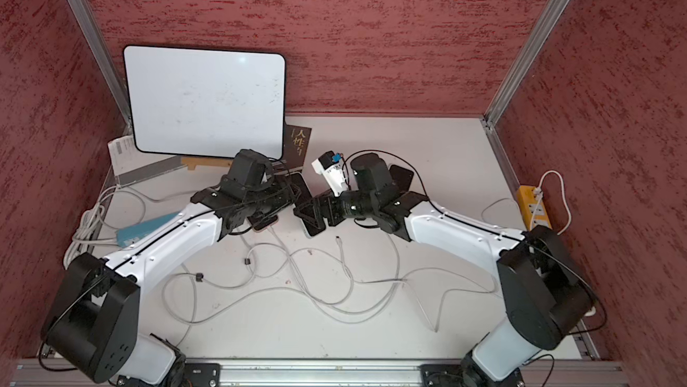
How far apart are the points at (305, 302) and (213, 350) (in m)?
0.217
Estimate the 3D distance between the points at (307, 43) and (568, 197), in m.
0.771
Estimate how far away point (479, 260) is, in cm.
53.4
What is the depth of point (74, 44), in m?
0.972
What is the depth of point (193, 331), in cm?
82.2
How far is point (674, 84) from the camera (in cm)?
67.7
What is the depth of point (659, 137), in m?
0.703
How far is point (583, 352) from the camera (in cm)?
82.1
